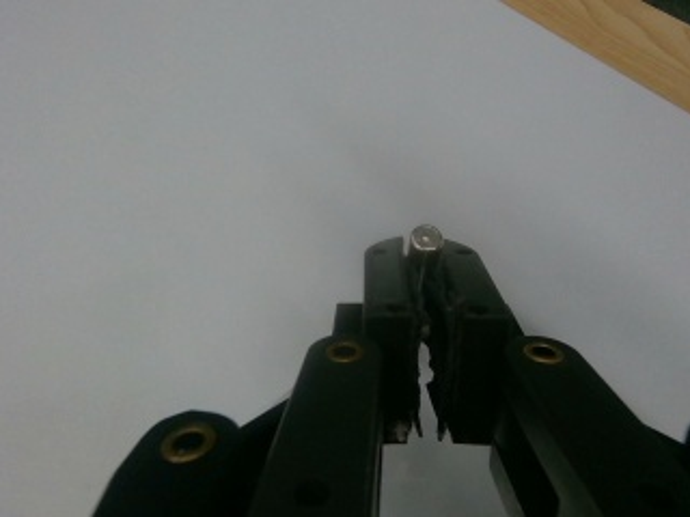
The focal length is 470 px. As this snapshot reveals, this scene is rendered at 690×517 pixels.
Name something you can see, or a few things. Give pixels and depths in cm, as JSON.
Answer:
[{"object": "small metal pin", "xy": [425, 238], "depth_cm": 10.0}]

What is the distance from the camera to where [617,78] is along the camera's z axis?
0.639 ft

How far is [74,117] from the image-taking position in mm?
203

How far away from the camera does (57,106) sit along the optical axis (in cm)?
20.7

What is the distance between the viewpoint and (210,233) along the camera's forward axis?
0.170m

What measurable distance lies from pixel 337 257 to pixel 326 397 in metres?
0.101

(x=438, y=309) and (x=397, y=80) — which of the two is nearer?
(x=438, y=309)

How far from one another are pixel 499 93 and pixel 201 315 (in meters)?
0.148

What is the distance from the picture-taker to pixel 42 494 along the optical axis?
13.3cm

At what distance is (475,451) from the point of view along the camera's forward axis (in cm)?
13.0

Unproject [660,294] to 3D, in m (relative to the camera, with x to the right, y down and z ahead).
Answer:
(0.104, 0.012, 0.148)

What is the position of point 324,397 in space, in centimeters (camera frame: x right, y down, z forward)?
(-0.3, 1.9, 6.4)

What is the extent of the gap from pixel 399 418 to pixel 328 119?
0.142 m

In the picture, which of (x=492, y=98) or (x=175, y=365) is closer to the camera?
(x=175, y=365)

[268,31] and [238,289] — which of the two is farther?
[268,31]

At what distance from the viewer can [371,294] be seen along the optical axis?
0.284 ft

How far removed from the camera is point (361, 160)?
182 mm

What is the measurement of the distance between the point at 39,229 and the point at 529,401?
0.590 ft
